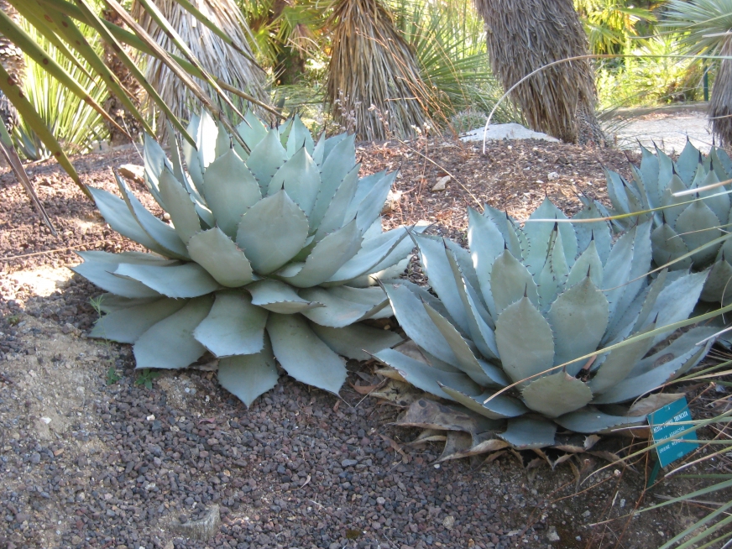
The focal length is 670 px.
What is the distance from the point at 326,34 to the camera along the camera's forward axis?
8.11 meters

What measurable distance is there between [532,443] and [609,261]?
65 centimetres

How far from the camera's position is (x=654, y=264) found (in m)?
2.54

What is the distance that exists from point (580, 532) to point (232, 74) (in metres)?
5.62

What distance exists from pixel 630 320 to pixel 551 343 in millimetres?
376

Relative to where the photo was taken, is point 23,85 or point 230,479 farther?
point 23,85

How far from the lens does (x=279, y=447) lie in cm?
211

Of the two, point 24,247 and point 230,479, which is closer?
point 230,479

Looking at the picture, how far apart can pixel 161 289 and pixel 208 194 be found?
0.37 meters

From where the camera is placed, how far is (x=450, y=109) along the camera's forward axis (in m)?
6.94

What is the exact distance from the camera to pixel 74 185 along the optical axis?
3.45 m

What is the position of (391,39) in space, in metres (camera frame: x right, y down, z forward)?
(0.26, -2.41, 6.87)

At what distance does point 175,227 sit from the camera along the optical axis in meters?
2.31

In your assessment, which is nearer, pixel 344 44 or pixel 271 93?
pixel 344 44

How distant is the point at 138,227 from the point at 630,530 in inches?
75.6

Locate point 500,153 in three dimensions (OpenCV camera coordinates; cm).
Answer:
(81, -73, 400)

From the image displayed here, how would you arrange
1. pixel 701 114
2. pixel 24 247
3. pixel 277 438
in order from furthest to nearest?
pixel 701 114 → pixel 24 247 → pixel 277 438

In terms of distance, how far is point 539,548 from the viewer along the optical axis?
179cm

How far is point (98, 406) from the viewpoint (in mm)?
2111

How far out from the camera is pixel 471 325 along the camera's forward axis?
6.90 ft

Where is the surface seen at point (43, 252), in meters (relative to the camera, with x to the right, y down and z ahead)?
(-1.32, -0.09, 2.75)

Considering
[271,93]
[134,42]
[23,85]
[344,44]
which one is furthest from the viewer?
[271,93]

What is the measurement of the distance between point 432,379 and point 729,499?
88 centimetres
